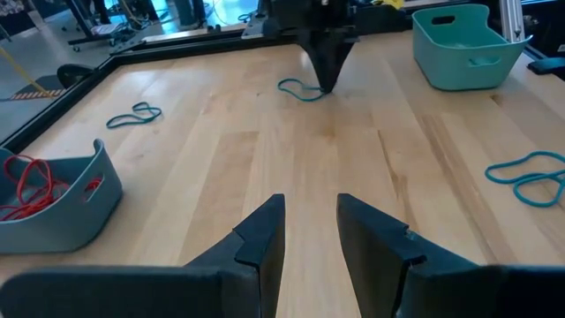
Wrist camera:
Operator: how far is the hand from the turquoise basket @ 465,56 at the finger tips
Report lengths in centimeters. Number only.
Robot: 32.0
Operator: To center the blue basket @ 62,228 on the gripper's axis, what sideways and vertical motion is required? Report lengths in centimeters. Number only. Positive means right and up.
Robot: -19.4, -7.6
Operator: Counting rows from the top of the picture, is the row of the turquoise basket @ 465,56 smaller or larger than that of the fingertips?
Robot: smaller
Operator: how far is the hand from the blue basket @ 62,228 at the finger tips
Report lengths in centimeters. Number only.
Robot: 23.2
